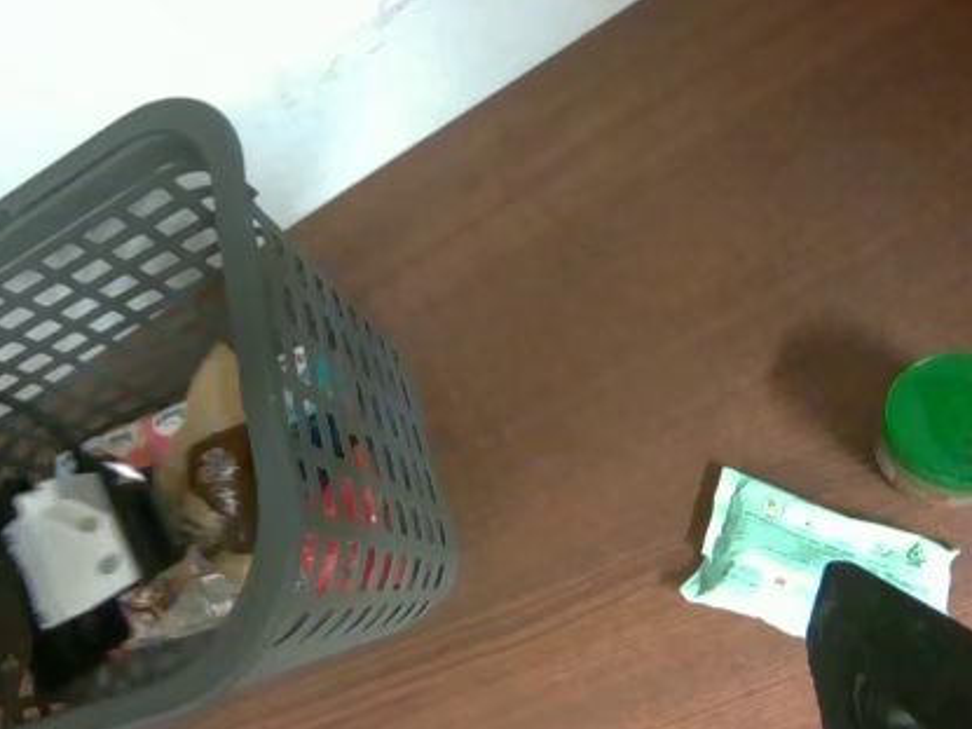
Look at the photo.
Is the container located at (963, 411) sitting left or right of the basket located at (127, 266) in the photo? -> right
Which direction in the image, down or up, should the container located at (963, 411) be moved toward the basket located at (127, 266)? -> up
